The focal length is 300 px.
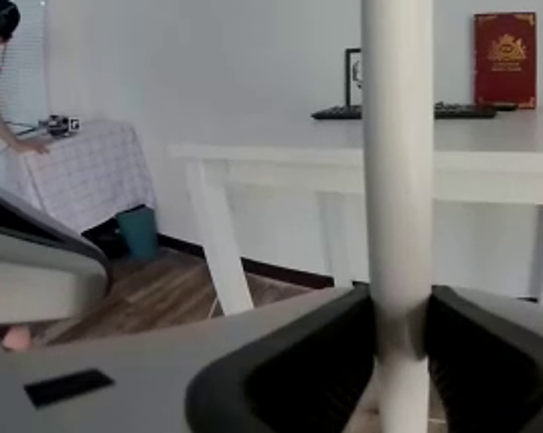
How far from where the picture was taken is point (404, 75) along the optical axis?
7.5 centimetres

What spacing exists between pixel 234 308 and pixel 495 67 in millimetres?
875

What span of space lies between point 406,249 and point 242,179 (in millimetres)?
467

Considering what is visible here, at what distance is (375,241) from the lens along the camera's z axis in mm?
95

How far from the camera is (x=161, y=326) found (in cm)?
131.9

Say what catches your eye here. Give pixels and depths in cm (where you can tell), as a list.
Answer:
- broom (398, 35): 7.1 cm
- cloth-covered counter (92, 164)

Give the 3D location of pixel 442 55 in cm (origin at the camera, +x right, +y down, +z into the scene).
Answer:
(45.5, -45.1, 68.0)

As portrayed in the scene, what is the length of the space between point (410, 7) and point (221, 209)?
592 mm

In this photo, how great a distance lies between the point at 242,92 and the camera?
3.886 ft

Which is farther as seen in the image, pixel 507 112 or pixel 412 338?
pixel 507 112

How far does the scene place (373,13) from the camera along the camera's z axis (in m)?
0.07

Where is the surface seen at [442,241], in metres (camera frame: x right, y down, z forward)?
(0.537, 0.105, 0.899)

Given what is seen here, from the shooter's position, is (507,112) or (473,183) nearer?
(473,183)

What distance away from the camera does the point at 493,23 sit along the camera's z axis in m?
0.53

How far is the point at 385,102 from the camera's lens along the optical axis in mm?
80

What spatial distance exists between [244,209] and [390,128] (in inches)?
52.83

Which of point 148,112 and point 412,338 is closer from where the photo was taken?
point 412,338

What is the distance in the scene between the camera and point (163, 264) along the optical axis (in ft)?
5.91
